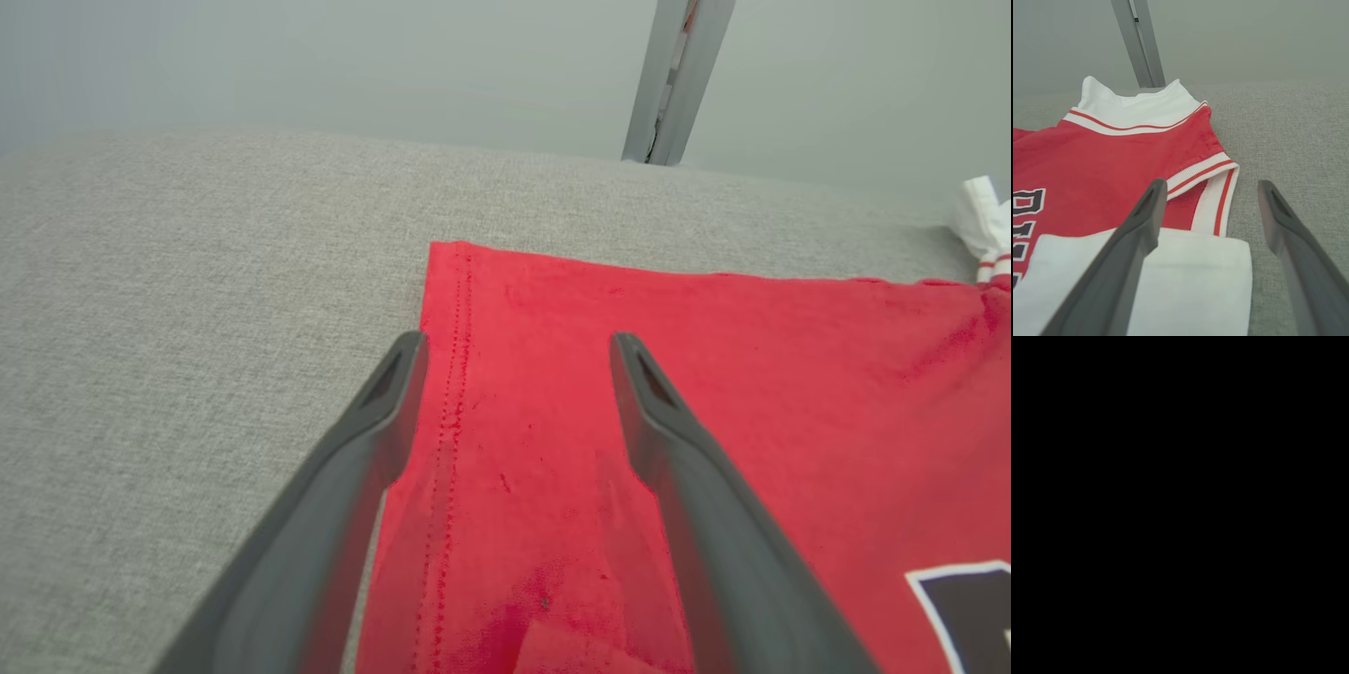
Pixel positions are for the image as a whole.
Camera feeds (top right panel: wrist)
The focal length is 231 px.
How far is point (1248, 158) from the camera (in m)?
0.19
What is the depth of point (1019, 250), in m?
0.15
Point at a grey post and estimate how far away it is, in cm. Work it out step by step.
Pixel: (1138, 42)
Edge pixels: (1125, 46), (1155, 39)
Size in pixels = √((1155 - 1125)² + (46 - 39)²) = 31 px
Actual size ≈ 7.8 cm
Depth = focal length · actual size / size in pixels = 231 · 7.8 / 31 = 58.1 cm
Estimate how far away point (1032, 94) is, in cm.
68.7
